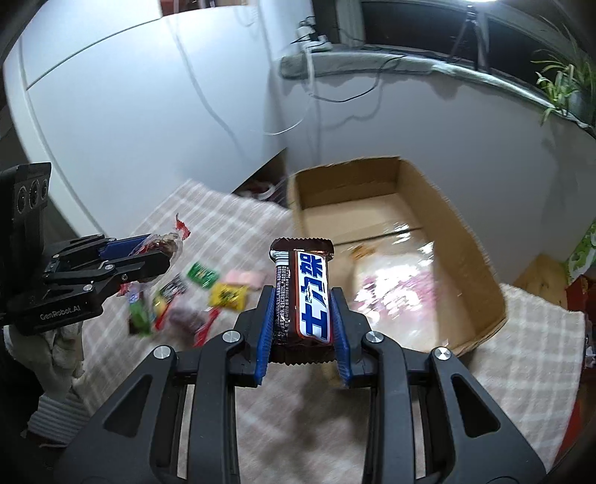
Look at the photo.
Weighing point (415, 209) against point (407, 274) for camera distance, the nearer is point (407, 274).
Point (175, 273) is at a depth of 0.292 m.
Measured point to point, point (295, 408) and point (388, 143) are 0.623 m apart.
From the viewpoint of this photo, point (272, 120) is 0.667 m away.
